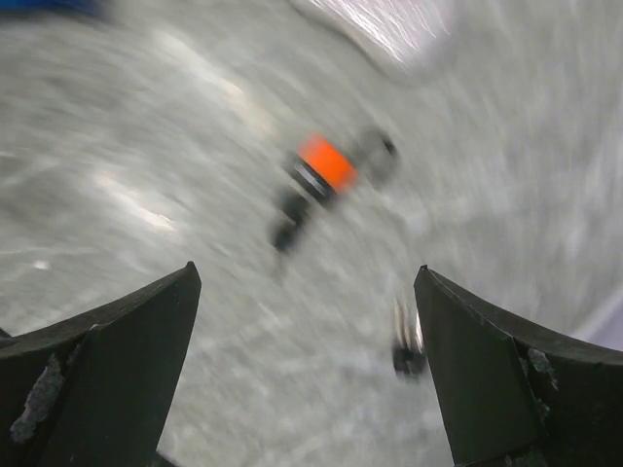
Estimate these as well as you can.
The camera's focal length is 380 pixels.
the surface at (x=275, y=255) z distance from camera ... 0.349 m.
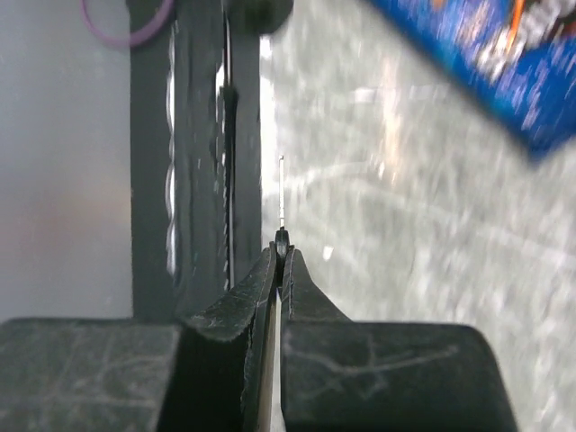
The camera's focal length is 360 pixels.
the surface at (x=482, y=271) z distance from camera ... 0.363 m.
